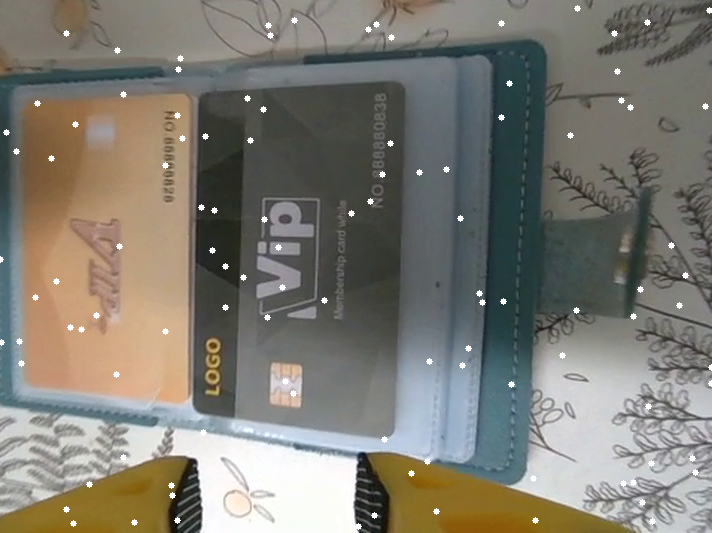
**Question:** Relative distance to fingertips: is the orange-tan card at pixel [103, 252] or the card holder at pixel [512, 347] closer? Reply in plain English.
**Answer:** Comparing distances from the fingertips to the orange-tan card at pixel [103, 252] and to the card holder at pixel [512, 347], the shorter one belongs to the card holder.

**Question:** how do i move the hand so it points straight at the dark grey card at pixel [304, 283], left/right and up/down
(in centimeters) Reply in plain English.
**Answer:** Aligning the claw with the dark grey card at pixel [304, 283] in the gripper's frame takes 0.8 centimeters right and 0.4 centimeters up.

